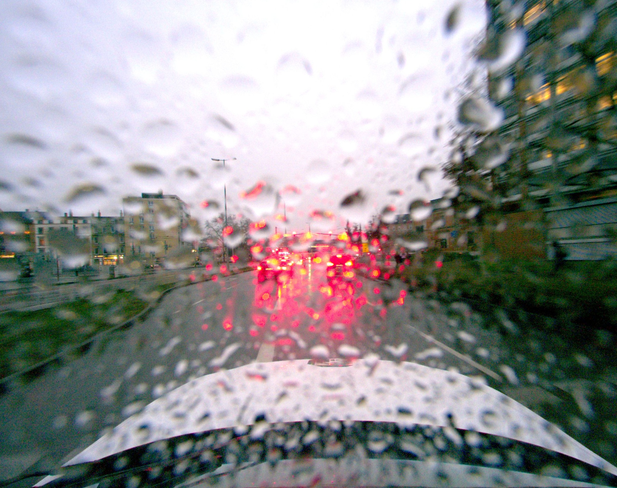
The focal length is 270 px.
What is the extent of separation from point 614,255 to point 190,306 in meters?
28.4

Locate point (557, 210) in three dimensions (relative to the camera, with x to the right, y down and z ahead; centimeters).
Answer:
(2145, -284, 2197)

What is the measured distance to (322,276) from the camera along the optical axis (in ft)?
62.4

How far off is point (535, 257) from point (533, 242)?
1388mm

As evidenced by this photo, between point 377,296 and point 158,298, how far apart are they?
19808 millimetres

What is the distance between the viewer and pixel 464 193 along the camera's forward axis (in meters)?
8.50

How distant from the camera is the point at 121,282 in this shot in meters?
31.2

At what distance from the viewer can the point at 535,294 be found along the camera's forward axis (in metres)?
6.27

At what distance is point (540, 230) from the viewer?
23.1m

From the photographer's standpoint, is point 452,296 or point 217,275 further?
point 217,275

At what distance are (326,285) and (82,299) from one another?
12.9 m

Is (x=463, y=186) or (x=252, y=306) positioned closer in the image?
(x=252, y=306)

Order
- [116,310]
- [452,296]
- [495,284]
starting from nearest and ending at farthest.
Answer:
1. [495,284]
2. [116,310]
3. [452,296]

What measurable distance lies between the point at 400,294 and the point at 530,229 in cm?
1337

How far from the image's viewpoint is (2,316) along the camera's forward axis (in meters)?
8.19

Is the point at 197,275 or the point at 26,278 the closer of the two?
the point at 197,275

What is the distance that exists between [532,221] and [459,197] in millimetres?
21585

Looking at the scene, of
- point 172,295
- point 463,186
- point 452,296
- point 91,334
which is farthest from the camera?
point 172,295

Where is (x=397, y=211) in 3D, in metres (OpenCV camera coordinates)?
(8.64, -3.09, 25.77)

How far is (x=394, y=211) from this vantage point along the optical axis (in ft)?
84.5

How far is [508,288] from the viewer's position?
6872 millimetres

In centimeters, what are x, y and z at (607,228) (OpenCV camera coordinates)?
(2273, -116, 1915)

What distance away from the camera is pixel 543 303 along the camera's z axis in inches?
229
